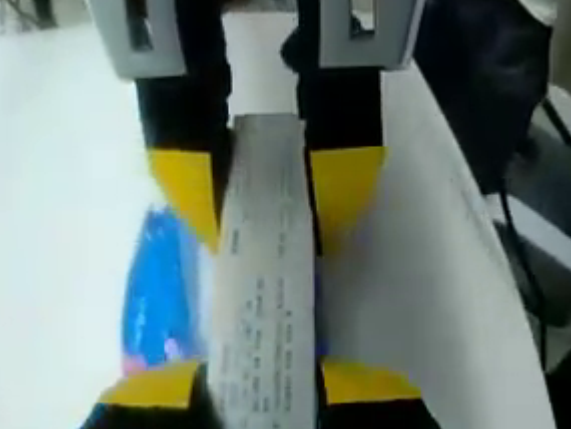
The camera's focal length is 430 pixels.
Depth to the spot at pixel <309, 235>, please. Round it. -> about 0.13 m
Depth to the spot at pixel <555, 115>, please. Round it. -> about 1.47 m
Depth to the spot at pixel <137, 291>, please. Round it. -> about 0.19 m
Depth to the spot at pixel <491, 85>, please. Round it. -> about 0.47 m
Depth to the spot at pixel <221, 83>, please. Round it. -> about 0.12 m
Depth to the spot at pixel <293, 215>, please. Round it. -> about 0.13 m
